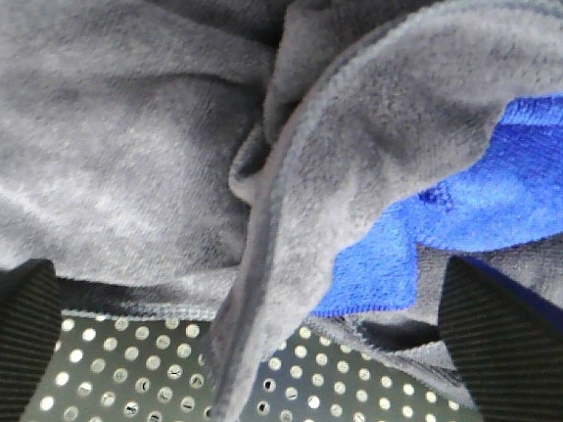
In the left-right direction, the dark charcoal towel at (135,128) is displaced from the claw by 3.5cm to the left.
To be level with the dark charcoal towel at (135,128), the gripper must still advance 4.1cm.
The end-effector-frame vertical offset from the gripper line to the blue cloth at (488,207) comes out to 0.4cm up.
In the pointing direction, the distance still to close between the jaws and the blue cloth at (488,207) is 4.0cm.
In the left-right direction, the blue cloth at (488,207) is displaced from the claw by 7.8cm to the right.
